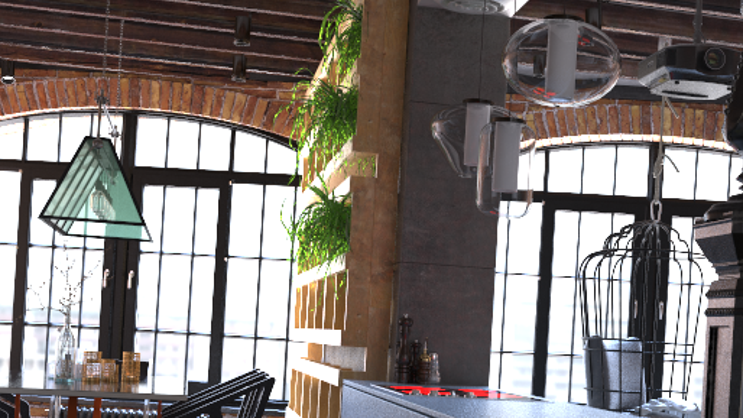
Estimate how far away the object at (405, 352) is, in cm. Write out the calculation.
Endpoints: (409, 314), (400, 383)
Actual size ~ 28.0 cm
Apparent size = sqrt((409 - 400)**2 + (383 - 314)**2) = 70 px
Focal length ~ 1280 px
Distance = focal length * actual size / apparent size = 1280 * 28.0 / 70 = 512.0 cm
